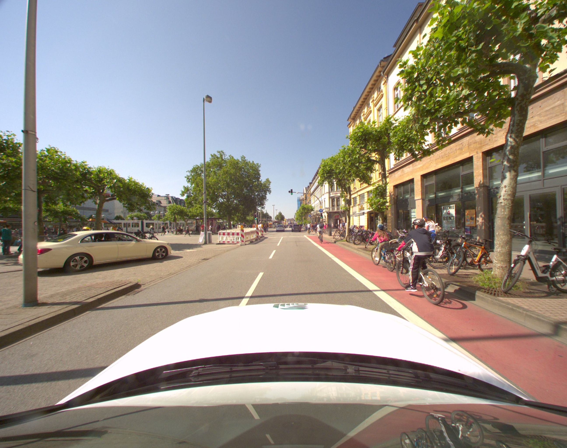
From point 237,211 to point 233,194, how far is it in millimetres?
4897

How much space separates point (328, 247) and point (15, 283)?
12647 mm

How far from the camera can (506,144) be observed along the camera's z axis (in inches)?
191

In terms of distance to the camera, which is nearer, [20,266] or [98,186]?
[20,266]

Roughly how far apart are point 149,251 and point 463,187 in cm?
1629

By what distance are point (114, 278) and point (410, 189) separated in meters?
18.2

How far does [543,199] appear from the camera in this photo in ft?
41.0

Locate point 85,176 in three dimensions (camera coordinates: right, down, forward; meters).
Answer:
(-13.33, -3.00, 14.00)

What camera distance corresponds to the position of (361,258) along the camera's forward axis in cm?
935

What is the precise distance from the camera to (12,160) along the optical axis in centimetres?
920

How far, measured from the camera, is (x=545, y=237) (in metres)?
4.11

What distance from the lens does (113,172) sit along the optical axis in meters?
14.4

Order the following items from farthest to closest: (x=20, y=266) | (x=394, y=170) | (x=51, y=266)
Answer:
1. (x=394, y=170)
2. (x=20, y=266)
3. (x=51, y=266)

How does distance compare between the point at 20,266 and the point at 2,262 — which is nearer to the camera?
the point at 20,266

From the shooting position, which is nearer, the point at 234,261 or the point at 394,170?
the point at 234,261

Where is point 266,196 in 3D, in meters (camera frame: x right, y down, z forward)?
(-4.76, -5.86, 48.97)

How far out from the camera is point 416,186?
49.6 feet

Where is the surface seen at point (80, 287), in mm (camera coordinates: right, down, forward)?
(-4899, 1507, 5026)

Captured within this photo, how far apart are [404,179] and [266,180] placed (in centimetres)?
3384

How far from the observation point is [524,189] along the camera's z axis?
8424 millimetres

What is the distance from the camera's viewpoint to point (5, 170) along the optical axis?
30.0 ft

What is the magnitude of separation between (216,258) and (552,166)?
1368cm

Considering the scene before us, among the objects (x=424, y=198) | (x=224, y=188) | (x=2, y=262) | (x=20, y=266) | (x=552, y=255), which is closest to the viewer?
(x=552, y=255)
